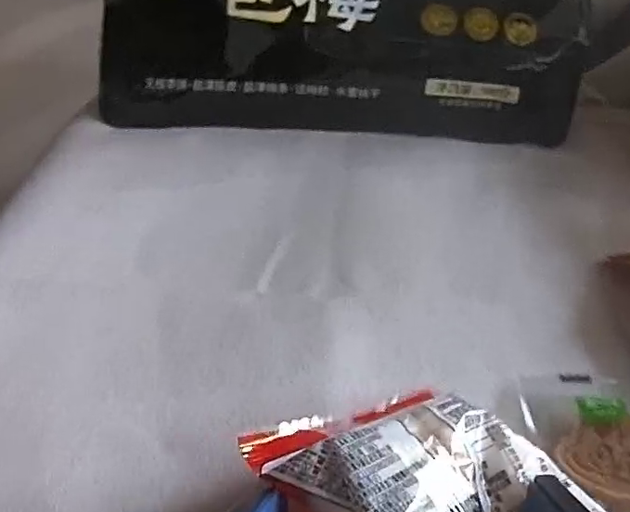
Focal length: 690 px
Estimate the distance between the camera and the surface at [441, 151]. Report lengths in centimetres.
33.1 centimetres
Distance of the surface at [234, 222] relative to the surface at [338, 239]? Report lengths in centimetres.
4.2 centimetres
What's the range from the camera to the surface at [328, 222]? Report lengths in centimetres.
27.6 centimetres
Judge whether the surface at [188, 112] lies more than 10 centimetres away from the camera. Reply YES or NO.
YES
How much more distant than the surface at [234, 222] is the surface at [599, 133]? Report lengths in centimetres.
9.4 centimetres
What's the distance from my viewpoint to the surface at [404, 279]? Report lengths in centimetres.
24.9 centimetres
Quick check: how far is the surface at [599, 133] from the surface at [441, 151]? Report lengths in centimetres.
10.7 centimetres
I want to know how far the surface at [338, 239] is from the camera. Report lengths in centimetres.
26.7 centimetres
